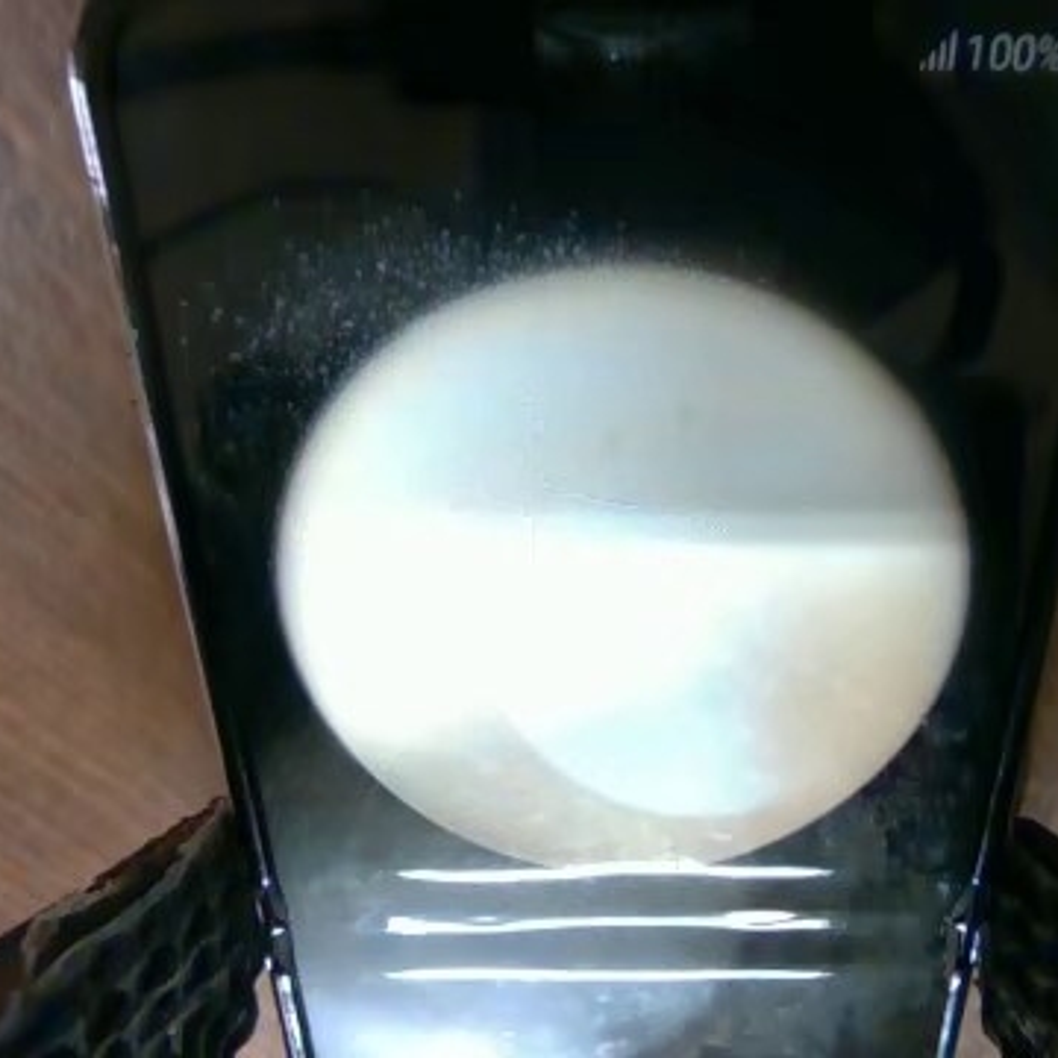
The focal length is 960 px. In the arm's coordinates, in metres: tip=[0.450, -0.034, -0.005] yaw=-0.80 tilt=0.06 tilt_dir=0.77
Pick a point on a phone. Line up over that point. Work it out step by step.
Phone: at (365, 157)
Going straight down, the gripper lands at: (629, 869)
Gap right in the image ≈ -0.019 m
Gap up in the image ≈ 0.067 m
Image right, in the arm's axes = (cos(yaw), sin(yaw)) = (cos(-0.80), sin(-0.80)) = (0.697, -0.717)
Image up, in the arm's axes = (-sin(yaw), cos(yaw)) = (0.717, 0.697)
Move = gap right × image right + gap up × image up = -0.019 × (0.697, -0.717) + 0.067 × (0.717, 0.697) = (0.035, 0.060) m
Goal = tip + move = (0.450, -0.034) + (0.035, 0.060) = (0.485, 0.026) m
Distance to move = √(0.035² + 0.060²) = 0.069 m
Lined up before the move (within 0.02 m)? 0.069 ≥ 0.02, so no
